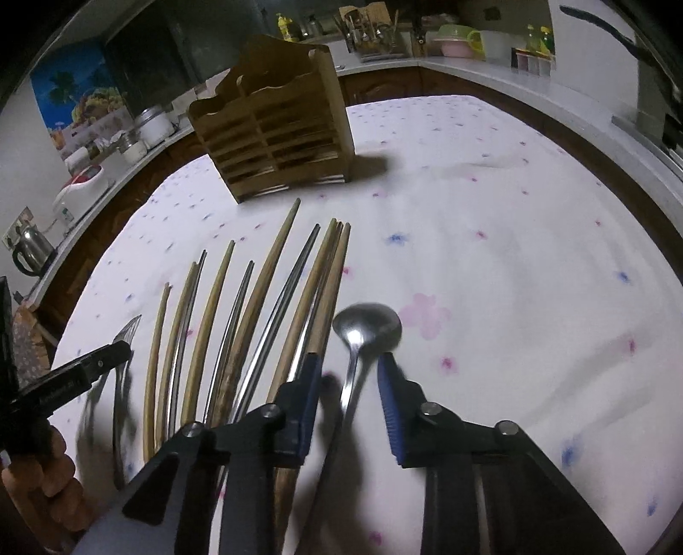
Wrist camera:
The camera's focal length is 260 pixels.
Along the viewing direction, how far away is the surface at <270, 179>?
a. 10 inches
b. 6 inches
a. 10 inches
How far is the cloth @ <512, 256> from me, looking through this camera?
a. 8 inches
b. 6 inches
b. 6 inches
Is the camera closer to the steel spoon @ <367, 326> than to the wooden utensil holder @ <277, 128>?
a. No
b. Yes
b. Yes
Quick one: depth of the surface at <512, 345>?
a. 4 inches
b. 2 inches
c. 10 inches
a. 4 inches
